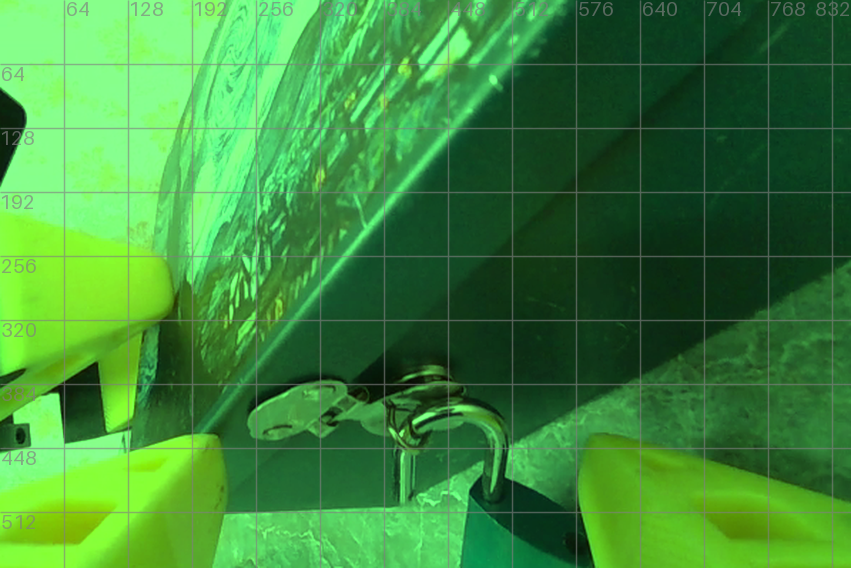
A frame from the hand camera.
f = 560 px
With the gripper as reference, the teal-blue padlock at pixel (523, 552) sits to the right.
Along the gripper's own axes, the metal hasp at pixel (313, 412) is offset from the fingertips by 1.4 centimeters left, 1.2 centimeters up and 0.1 centimeters back.
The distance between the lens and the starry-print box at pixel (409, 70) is 5.6 centimeters.
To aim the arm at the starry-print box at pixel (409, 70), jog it 0.1 centimeters right and 6.4 centimeters up.
